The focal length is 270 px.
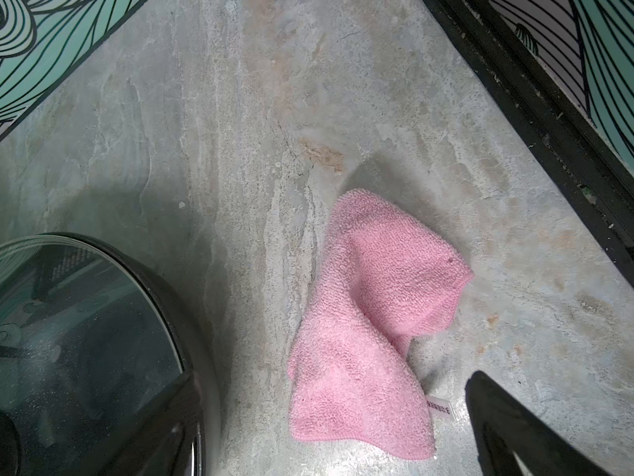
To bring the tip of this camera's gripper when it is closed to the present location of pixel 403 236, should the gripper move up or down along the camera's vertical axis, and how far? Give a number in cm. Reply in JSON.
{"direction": "up", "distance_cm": 5.1}

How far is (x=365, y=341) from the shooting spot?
0.636 feet

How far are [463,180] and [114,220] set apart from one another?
0.39 m

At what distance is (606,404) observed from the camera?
0.19m

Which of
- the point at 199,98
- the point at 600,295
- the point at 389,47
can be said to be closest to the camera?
the point at 600,295

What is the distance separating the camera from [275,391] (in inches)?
10.27

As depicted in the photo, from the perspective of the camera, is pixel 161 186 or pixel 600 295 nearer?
pixel 600 295

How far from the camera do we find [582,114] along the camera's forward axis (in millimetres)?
224

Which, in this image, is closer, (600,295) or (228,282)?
(600,295)

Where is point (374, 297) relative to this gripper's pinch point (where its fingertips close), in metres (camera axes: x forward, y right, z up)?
(0.119, 0.042, 0.005)

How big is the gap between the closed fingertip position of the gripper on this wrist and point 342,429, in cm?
15.4

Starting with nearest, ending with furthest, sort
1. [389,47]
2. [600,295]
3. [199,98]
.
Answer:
[600,295]
[389,47]
[199,98]

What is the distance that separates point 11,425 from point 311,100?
1.526 ft

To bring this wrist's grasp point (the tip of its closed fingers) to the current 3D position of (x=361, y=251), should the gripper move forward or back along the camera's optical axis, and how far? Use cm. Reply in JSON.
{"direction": "forward", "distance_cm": 12.3}

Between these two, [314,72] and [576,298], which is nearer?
[576,298]

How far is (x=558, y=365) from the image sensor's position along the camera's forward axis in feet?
0.66

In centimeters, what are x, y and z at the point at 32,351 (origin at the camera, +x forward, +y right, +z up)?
(31.0, -31.3, -11.6)

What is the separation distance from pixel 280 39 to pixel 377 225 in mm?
227

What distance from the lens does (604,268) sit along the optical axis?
197 millimetres

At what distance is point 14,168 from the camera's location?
1.296 feet

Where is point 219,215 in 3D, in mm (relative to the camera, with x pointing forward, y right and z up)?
(294, -104, 23)

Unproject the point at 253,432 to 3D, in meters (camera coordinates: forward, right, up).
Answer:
(0.264, -0.061, -0.176)

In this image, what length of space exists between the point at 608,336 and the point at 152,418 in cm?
29.2

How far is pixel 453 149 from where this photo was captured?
234 millimetres

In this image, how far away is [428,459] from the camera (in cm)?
22.0

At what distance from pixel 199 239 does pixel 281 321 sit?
0.12 m

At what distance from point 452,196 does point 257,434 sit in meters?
0.28
